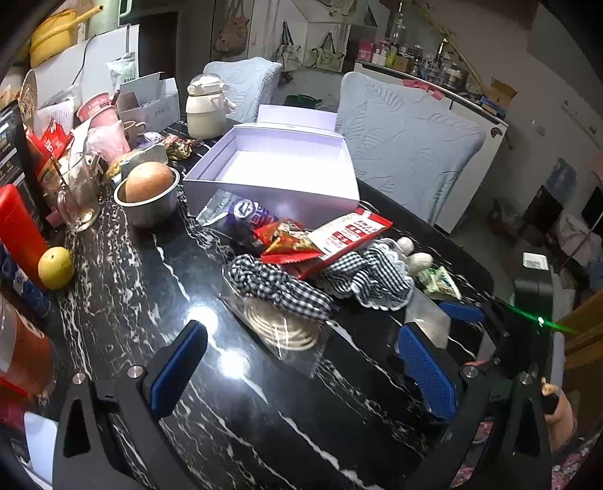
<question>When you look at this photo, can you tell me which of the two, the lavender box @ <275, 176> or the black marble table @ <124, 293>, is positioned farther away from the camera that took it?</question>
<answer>the lavender box</answer>
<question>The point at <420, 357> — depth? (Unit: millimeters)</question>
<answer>about 82 mm</answer>
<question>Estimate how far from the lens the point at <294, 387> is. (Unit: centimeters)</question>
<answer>about 17.3 cm</answer>
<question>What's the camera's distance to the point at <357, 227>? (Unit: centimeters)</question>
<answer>about 23.1 cm</answer>
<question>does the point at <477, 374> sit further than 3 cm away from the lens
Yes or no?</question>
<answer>yes</answer>
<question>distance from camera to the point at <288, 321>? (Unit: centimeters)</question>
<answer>about 18.9 cm</answer>
